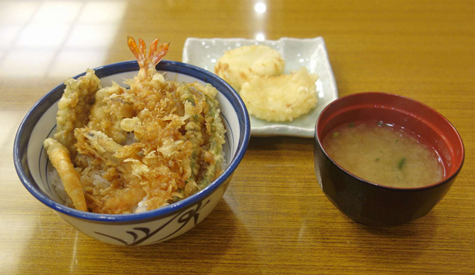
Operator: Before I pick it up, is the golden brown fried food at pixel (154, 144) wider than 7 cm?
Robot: yep
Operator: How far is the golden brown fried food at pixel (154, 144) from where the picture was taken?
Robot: roughly 32.3 cm
